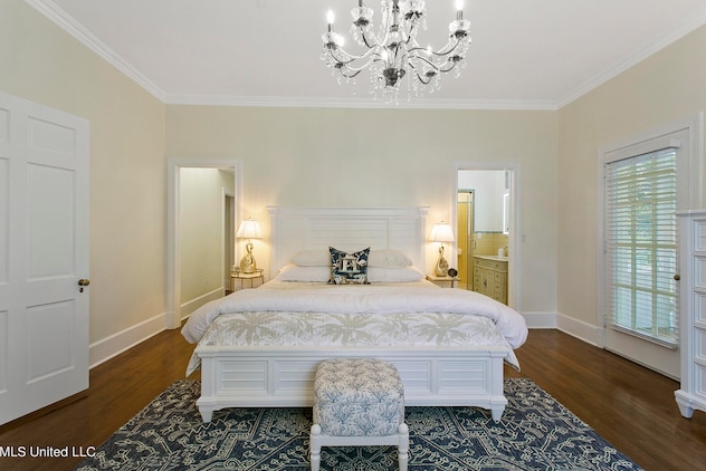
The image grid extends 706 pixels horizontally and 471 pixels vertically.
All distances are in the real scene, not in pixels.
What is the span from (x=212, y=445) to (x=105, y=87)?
3311 mm

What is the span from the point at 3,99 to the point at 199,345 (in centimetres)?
196

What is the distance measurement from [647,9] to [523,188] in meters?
2.09

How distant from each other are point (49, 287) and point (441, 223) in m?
3.78

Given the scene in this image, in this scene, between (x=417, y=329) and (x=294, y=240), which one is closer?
(x=417, y=329)

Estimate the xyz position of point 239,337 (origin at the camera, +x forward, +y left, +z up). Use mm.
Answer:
(2080, 721, -650)

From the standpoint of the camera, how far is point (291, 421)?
6.90 feet

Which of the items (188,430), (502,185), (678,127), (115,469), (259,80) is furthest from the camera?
(502,185)

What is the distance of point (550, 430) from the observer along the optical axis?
2.03 m

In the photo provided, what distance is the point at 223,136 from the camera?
416 centimetres

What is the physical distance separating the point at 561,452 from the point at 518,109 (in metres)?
3.85

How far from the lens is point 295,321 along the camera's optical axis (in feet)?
6.90

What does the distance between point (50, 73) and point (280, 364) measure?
113 inches

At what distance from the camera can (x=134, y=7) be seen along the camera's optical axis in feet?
8.15

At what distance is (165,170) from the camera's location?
4.13 meters

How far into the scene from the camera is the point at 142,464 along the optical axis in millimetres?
1728

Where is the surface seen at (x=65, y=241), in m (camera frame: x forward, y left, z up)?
(2.41, 2.12, -0.04)

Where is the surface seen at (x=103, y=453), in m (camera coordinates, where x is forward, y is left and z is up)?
(1.81, 1.38, -1.21)

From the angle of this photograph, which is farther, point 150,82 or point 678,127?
point 150,82

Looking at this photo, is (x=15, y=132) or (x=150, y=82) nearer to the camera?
(x=15, y=132)

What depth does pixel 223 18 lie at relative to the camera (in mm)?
2606

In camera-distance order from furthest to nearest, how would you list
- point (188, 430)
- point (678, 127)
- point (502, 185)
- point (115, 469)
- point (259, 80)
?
point (502, 185) → point (259, 80) → point (678, 127) → point (188, 430) → point (115, 469)

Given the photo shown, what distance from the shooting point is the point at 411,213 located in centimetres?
418
